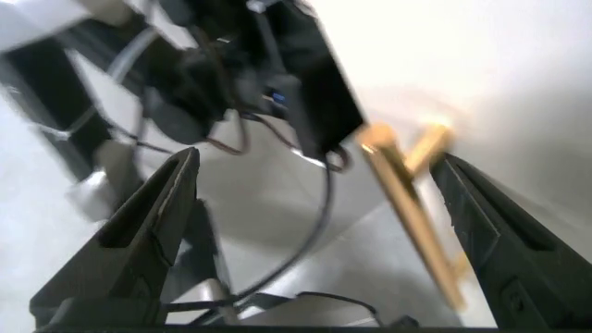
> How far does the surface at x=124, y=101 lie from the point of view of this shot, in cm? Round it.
59 cm.
